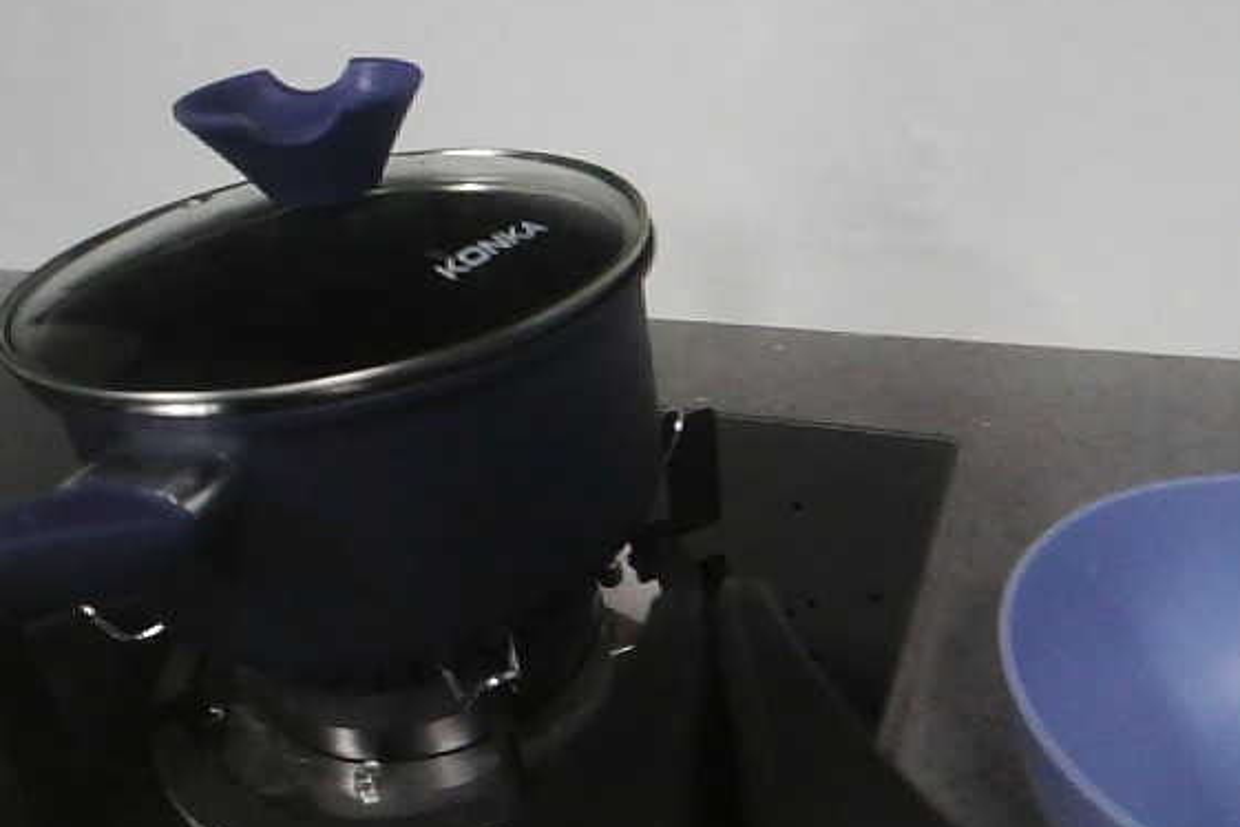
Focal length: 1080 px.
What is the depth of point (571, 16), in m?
0.531
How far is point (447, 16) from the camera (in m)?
0.545
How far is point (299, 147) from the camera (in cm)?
26.9
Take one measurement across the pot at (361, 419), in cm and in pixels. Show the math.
Actual size ≈ 14.5 cm
Edges: (64, 422), (654, 399)
Apparent size = sqrt((654 - 64)^2 + (422 - 399)^2) = 590 px
